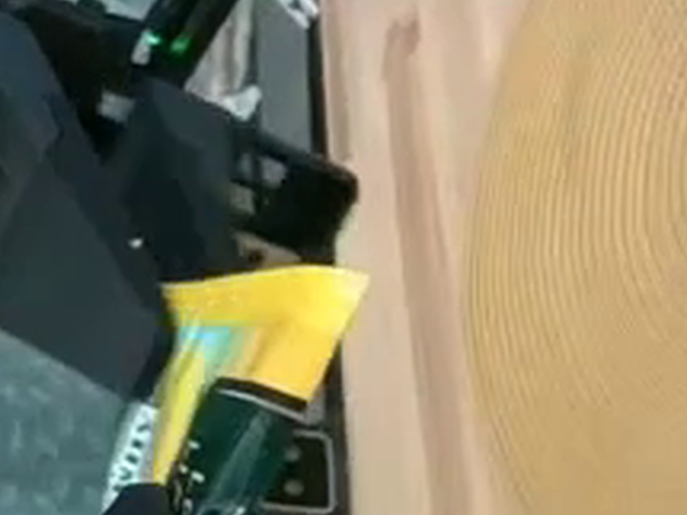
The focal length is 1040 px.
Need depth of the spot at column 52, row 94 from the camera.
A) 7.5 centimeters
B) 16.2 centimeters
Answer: B)
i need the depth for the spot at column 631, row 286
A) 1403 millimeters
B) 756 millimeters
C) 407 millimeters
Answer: C)
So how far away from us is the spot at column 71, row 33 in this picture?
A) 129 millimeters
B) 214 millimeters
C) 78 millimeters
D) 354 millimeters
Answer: B)
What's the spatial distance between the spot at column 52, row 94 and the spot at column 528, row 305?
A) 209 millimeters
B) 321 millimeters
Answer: B)
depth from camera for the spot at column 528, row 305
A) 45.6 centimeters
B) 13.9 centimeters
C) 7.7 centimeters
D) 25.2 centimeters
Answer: A)
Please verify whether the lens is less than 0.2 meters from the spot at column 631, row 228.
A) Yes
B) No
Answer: B)
